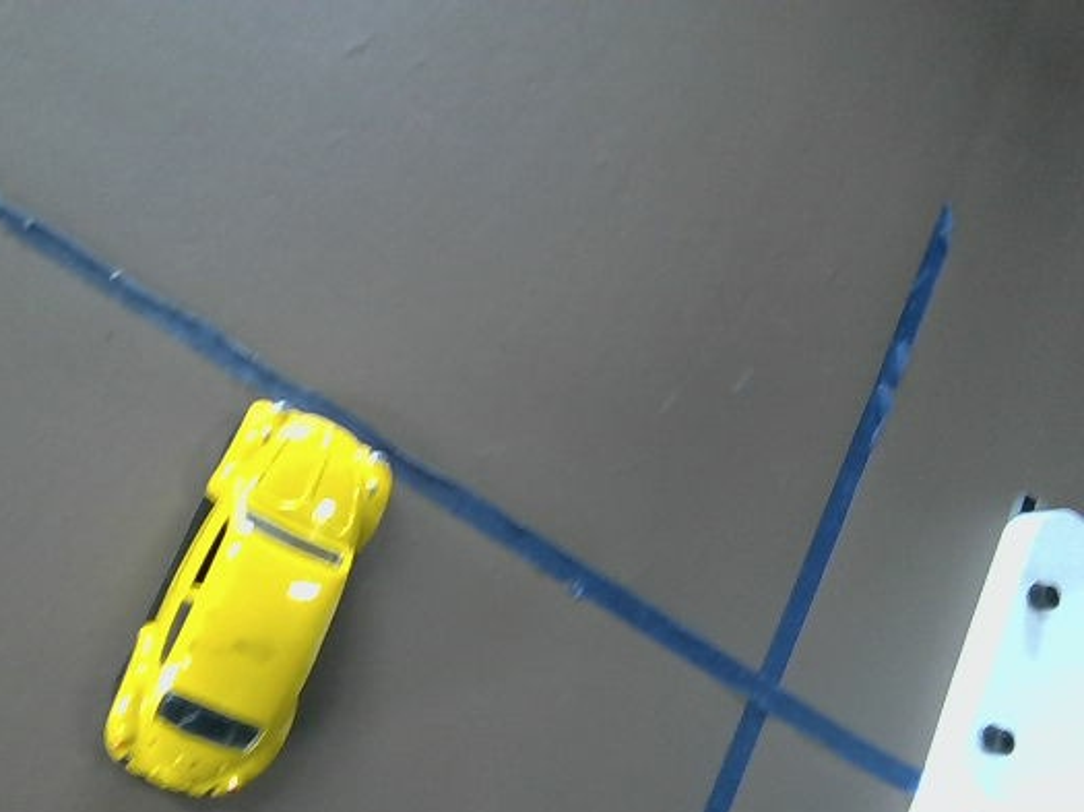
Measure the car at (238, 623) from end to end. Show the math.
True span ≈ 10.8 cm
Opposite edges: (168, 788), (326, 420)
Span in the image = √((326 − 168)² + (788 − 420)²) = 400 px
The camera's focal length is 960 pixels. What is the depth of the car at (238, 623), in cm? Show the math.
Depth = focal length × true span / span in the image = 960 × 10.8 / 400 = 25.9 cm
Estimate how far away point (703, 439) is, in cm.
34.0
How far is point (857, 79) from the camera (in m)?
0.379
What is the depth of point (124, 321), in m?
0.273
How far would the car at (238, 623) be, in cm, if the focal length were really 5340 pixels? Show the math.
Depth = focal length × true span / span in the image = 5340 × 10.8 / 400 = 144.2 cm
